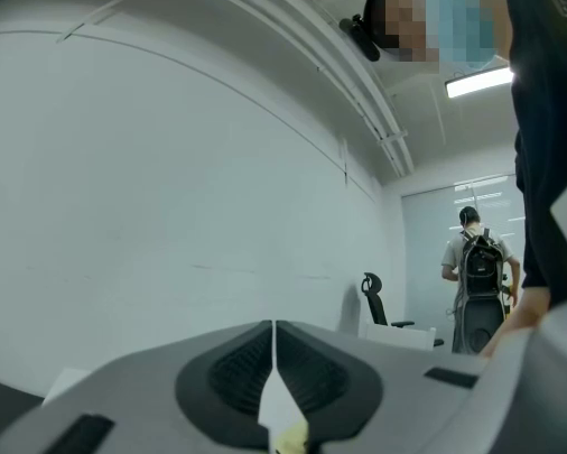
Now find how far the point at (354, 114) is from the point at (169, 277). Give it in meters. -> 3.46m
How far does the camera sit from the point at (273, 109), in meters? -> 1.14m
Tell me the distance from the viewpoint to the point at (360, 109). Give it in meters. -> 1.53m
So how far away from us is the point at (368, 220) in this picture, in meters? -> 1.97m
How far apart, point to point, are the point at (360, 109) and the point at (368, 220), in meters? -> 1.26m
Which has the lower depth value, the point at (197, 200) or the point at (169, 277)? -> the point at (169, 277)
